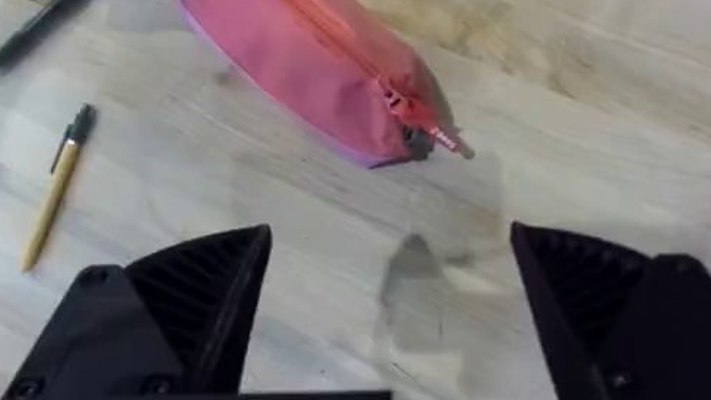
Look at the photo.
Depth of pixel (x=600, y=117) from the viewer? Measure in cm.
about 34.7 cm
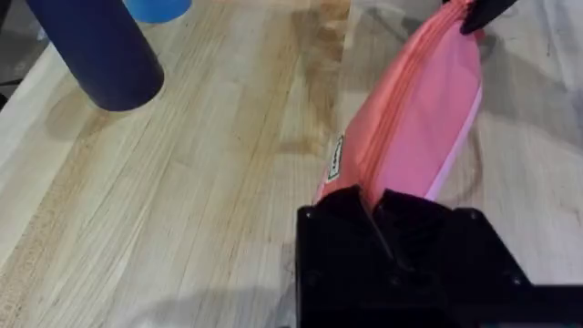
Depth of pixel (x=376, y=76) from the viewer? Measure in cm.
about 34.0 cm
